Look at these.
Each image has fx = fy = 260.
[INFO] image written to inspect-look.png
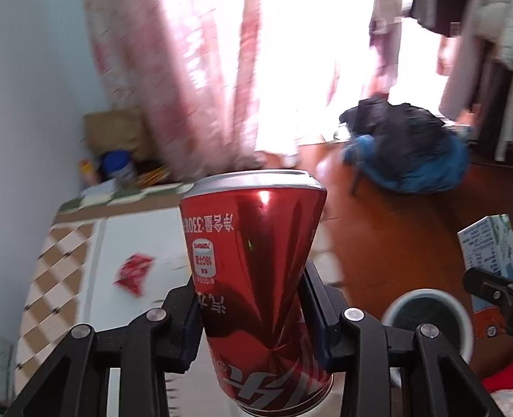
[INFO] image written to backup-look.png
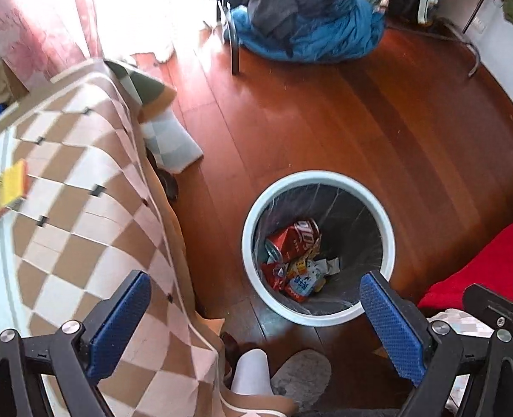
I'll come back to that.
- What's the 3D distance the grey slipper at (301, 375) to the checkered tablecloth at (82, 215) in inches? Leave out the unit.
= 21.0
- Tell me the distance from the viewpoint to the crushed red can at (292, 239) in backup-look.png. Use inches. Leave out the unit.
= 21.0
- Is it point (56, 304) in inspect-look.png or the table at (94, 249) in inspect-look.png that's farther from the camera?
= table at (94, 249) in inspect-look.png
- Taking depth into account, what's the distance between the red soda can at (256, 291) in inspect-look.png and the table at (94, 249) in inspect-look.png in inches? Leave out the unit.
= 16.9
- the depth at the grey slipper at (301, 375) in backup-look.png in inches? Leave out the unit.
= 19.4
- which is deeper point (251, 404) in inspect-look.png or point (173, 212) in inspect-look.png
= point (173, 212) in inspect-look.png
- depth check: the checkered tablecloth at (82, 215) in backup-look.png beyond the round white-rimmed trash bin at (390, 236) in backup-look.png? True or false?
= false
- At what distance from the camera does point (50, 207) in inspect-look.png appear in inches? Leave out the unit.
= 29.3
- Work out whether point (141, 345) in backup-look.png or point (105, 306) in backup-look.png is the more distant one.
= point (141, 345) in backup-look.png
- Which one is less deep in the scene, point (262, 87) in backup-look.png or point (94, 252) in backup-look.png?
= point (94, 252) in backup-look.png
